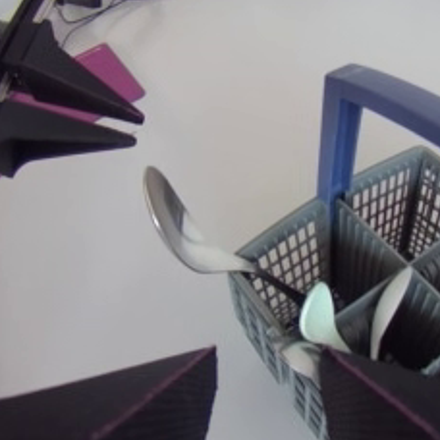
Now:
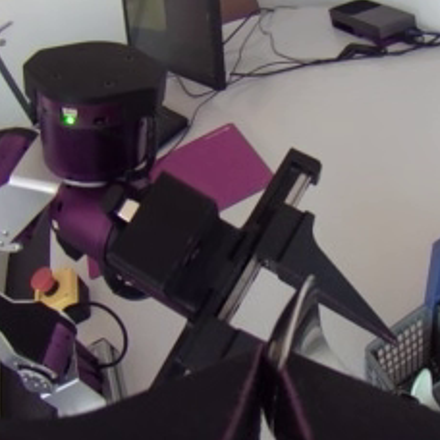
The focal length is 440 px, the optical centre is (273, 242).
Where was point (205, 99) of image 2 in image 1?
[80, 24]
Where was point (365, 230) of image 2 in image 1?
[246, 140]
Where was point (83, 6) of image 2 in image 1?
out of view
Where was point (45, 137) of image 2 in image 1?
moved
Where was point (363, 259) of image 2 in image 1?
[242, 172]
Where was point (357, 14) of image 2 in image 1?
out of view
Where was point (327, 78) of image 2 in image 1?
out of view
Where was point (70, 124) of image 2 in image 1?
moved
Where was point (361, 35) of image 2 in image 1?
out of view
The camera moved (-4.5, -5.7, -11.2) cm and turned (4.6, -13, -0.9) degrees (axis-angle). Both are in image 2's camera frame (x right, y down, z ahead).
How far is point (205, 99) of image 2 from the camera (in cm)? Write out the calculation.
Same point in image 1: (80, 24)
Lens distortion: too large to triangulate
Estimated depth ~ 100.9 cm
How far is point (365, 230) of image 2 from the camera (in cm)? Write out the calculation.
Same point in image 1: (246, 140)
Lens distortion: small
With the camera's turn undone = (246, 140) rotated by (-4.6, 13, 0.9) degrees = (348, 176)
Shift in y = 176 - 230 = -54 px
Pixels from centre = 176 - 242 = -66 px
Depth = (focal length * move down - pixels from centre * move ahead) / shift = (440 * (-5.7) - (-66) * (-11.2)) / (-54) = (-2508 - 739.2) / (-54) = -3247.2 / (-54) = 60.1 cm
